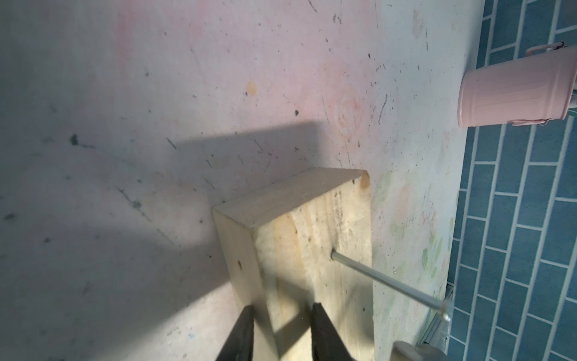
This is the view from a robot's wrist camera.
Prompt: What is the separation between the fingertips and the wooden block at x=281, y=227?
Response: About 0.044 meters from the wooden block at x=281, y=227.

